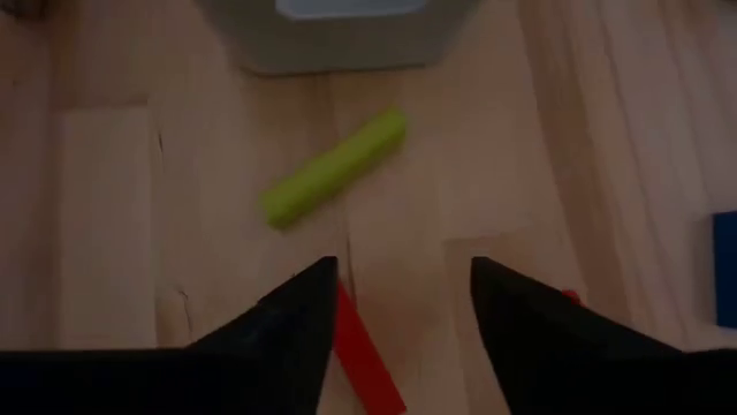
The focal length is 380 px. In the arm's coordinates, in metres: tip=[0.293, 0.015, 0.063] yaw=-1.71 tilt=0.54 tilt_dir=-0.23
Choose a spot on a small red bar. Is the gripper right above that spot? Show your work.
Small red bar: pixel (366, 356)
Spot straight below the gripper: (385, 274)
Offset right in the image ≈ -0.009 m
Offset up in the image ≈ -0.036 m
Image right, in the arm's axes = (cos(yaw), sin(yaw)) = (cos(-1.71), sin(-1.71)) = (-0.139, -0.990)
Image up, in the arm's axes = (-sin(yaw), cos(yaw)) = (0.990, -0.139)
Move = offset right × image right + offset up × image up = -0.009 × (-0.139, -0.990) + (-0.036) × (0.990, -0.139) = (-0.034, 0.014) m
Goal = tip + move = (0.293, 0.015) + (-0.034, 0.014) = (0.259, 0.029) m
Distance to move = √((-0.034)² + 0.014²) = 0.037 m
Lined up (within 0.02 m)? 0.037 ≥ 0.02, so no
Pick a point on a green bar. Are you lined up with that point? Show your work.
Green bar: pixel (335, 167)
Spot straight below the gripper: (385, 274)
Offset right in the image ≈ -0.025 m
Offset up in the image ≈ 0.047 m
Image right, in the arm's axes = (cos(yaw), sin(yaw)) = (cos(-1.71), sin(-1.71)) = (-0.139, -0.990)
Image up, in the arm's axes = (-sin(yaw), cos(yaw)) = (0.990, -0.139)
Move = offset right × image right + offset up × image up = -0.025 × (-0.139, -0.990) + 0.047 × (0.990, -0.139) = (0.050, 0.018) m
Goal = tip + move = (0.293, 0.015) + (0.050, 0.018) = (0.343, 0.033) m
Distance to move = √(0.050² + 0.018²) = 0.053 m
Lined up (within 0.02 m)? 0.053 ≥ 0.02, so no
